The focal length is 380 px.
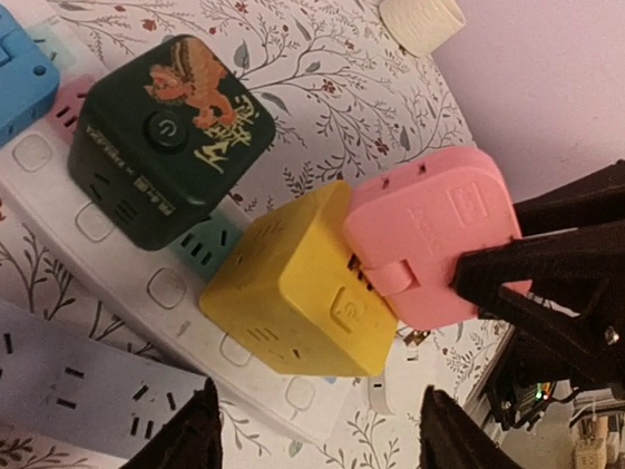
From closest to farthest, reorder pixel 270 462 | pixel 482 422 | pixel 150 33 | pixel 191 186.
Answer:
pixel 191 186
pixel 270 462
pixel 150 33
pixel 482 422

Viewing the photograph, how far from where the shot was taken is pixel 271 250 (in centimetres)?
13.9

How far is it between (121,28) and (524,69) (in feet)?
1.811

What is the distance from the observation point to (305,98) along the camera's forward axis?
298 millimetres

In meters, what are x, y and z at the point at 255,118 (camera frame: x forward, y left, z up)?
(0.132, 0.021, 0.042)

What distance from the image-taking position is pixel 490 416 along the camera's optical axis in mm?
344

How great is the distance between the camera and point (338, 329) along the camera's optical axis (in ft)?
0.411

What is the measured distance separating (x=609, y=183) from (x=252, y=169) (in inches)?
7.85

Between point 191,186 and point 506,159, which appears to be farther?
point 506,159

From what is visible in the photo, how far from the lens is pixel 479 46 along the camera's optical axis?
525mm

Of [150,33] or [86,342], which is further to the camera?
[150,33]

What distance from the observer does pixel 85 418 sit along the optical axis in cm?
11.6

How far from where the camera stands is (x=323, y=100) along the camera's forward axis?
311mm

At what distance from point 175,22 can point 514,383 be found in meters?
0.483

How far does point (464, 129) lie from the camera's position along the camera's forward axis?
513 millimetres

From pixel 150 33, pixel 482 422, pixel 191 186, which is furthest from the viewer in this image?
pixel 482 422

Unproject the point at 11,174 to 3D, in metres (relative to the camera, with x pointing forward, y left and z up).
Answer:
(0.119, 0.121, 0.023)

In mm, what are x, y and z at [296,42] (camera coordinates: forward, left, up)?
(313, 15, 173)

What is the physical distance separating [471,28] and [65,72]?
600mm

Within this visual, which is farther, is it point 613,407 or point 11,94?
point 613,407

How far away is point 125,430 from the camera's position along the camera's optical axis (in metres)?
0.125

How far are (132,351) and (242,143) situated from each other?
0.112 meters

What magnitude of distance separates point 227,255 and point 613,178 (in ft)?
0.555
